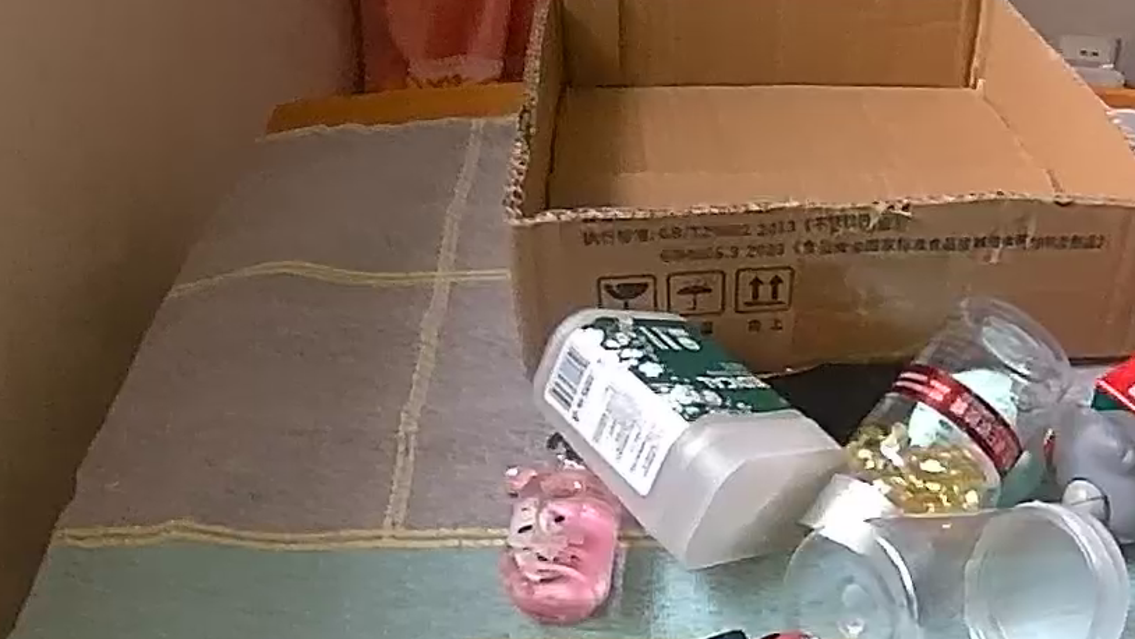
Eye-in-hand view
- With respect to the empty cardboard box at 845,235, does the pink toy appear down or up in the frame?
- Down
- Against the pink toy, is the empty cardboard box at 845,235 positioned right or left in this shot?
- Right
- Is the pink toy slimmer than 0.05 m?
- Yes
